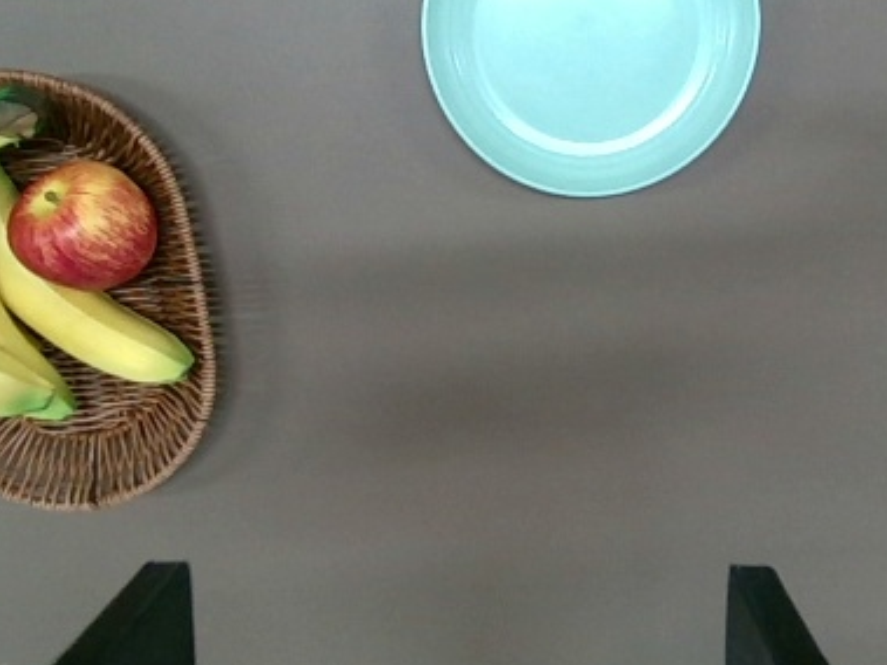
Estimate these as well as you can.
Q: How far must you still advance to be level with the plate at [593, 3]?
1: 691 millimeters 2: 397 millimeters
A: 2
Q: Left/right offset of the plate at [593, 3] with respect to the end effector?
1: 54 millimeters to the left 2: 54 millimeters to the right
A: 2
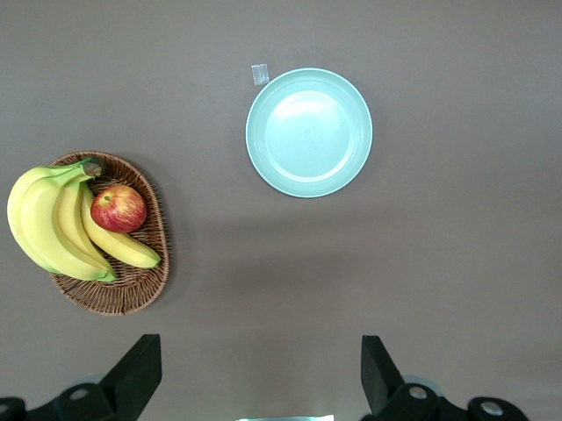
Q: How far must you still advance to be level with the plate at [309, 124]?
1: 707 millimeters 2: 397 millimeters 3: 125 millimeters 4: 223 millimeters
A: 2
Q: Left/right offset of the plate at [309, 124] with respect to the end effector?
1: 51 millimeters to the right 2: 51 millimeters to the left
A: 1
